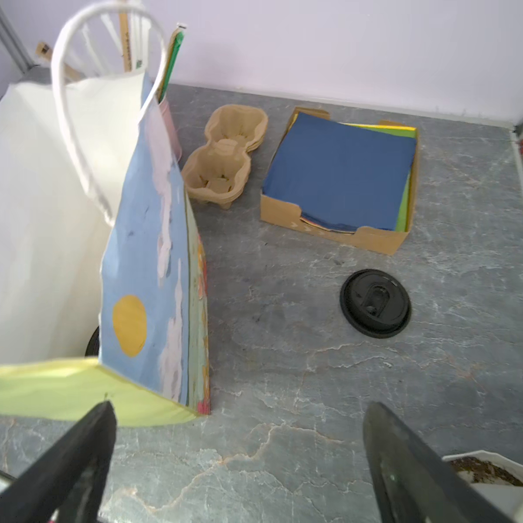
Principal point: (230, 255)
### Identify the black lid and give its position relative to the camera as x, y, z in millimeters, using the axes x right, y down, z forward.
(180, 56, 387)

